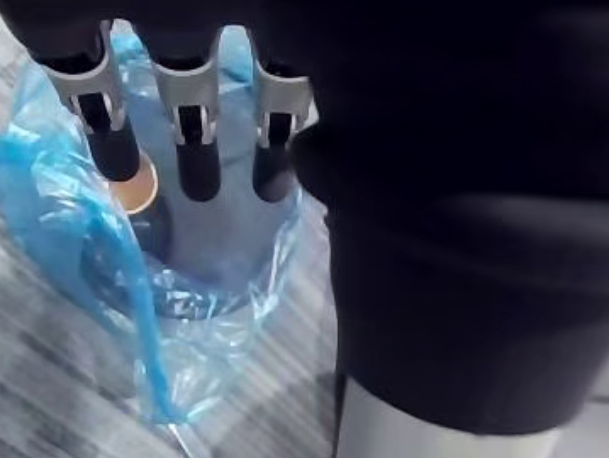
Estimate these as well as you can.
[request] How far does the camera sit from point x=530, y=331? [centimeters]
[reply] 6.4 cm
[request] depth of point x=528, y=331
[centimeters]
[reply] 6.4 cm
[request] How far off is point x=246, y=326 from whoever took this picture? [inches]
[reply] 17.6 in
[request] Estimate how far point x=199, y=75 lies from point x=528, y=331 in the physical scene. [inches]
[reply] 3.9 in
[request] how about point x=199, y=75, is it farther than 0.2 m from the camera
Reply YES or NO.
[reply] NO
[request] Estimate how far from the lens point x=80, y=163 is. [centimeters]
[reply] 31.2 cm
